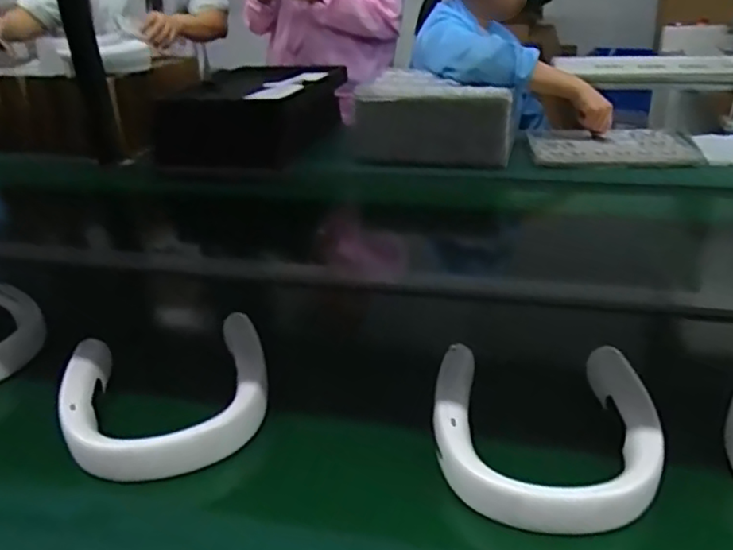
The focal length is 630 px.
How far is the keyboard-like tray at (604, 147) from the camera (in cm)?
133.4
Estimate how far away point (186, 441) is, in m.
0.603
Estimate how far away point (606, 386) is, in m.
0.527
